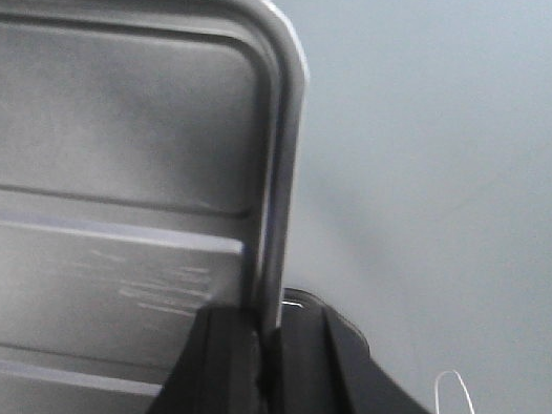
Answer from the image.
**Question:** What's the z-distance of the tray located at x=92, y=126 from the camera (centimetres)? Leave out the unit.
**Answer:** 10.8

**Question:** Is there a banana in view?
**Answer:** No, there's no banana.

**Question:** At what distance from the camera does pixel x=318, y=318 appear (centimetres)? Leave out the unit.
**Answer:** 10.3

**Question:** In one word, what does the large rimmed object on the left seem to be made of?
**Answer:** Metal

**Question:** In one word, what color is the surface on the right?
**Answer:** Grey

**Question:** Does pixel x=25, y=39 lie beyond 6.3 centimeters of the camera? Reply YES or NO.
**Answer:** YES

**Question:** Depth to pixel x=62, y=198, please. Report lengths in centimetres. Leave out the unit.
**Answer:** 11.6

